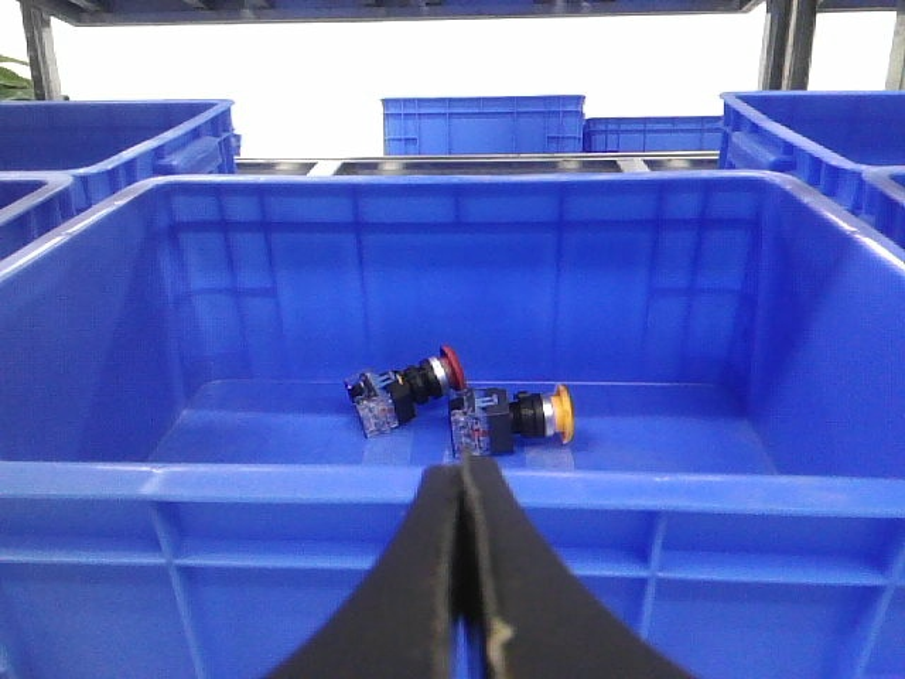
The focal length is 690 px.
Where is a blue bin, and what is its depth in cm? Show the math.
Position in the image: (444, 126)
Endpoints: (385, 127), (582, 124)
Size in the image = √((582 − 385)² + (127 − 124)²) = 197 px
Physical size ≈ 41.6 cm
Distance = focal length × physical size ÷ size in the image = 690 × 41.6 ÷ 197 = 145.7 cm
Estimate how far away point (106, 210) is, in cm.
41.6
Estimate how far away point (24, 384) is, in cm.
33.8
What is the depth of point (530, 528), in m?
0.09
